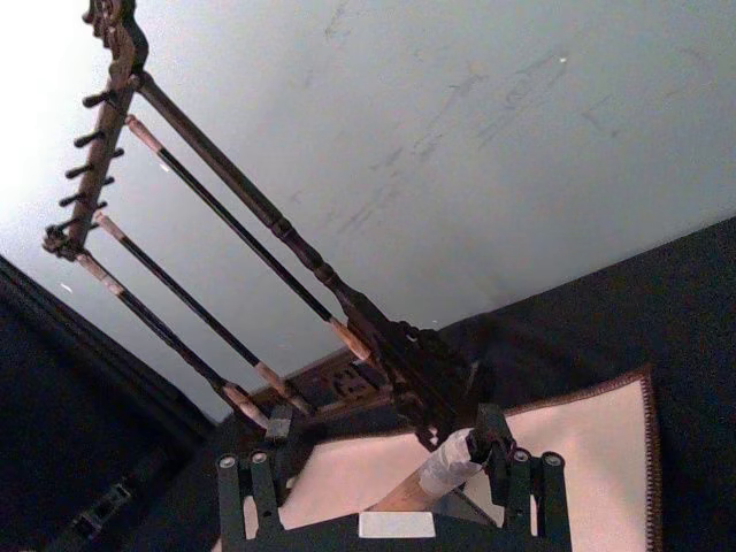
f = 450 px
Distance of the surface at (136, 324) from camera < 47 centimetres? nope
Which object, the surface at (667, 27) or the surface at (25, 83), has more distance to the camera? surface at (25, 83)
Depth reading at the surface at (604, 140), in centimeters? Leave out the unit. 31.3
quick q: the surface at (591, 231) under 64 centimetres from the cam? yep
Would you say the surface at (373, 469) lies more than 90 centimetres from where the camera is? nope
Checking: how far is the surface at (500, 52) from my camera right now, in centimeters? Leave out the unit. 30.7
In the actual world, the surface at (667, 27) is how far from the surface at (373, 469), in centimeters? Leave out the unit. 38.3
